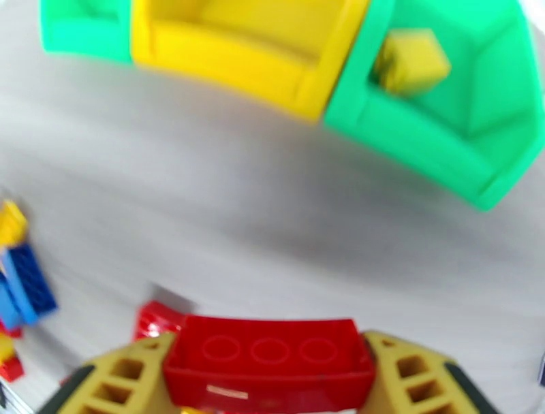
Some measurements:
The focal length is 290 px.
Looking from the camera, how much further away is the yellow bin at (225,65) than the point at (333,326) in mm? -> 53 mm
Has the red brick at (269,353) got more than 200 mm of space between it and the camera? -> No
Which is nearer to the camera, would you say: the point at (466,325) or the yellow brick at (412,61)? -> The yellow brick at (412,61)
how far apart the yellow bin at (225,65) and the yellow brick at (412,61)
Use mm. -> 107 mm
